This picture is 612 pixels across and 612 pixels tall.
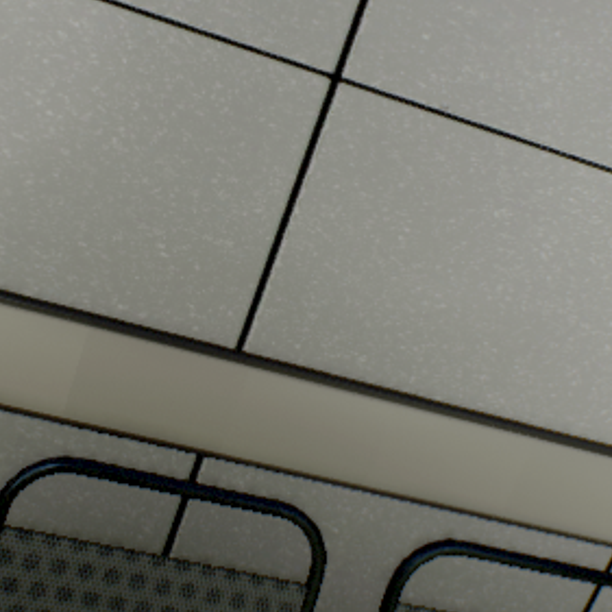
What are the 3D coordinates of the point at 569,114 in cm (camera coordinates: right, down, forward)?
(39, -30, 108)

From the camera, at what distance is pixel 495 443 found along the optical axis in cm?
123

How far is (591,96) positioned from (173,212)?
65 cm

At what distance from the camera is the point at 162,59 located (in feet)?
3.00

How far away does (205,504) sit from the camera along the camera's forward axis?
1.22 meters

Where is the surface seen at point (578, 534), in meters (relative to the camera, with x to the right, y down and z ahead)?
(0.46, 0.38, 1.35)

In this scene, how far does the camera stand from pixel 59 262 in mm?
996

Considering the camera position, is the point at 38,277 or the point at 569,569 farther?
the point at 569,569

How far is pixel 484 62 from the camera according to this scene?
1.02m

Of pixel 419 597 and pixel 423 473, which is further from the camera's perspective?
pixel 419 597

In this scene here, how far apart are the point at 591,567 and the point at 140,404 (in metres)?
0.92

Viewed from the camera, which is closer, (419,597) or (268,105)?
(268,105)

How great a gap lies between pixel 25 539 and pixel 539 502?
2.77ft

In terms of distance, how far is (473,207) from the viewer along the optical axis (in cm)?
111

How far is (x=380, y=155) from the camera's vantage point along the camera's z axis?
1.04m

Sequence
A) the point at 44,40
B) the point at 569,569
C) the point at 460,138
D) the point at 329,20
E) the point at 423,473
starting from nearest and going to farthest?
the point at 44,40
the point at 329,20
the point at 460,138
the point at 423,473
the point at 569,569

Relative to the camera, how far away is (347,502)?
1.28 m

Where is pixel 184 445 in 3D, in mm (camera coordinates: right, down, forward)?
(-195, 208, 1107)

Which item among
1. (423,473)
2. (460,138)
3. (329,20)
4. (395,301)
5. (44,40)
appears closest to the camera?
(44,40)

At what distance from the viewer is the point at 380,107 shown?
1.01 meters

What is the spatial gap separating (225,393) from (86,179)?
0.39 m

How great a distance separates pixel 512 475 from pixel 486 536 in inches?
6.7

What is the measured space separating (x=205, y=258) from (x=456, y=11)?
0.51 m
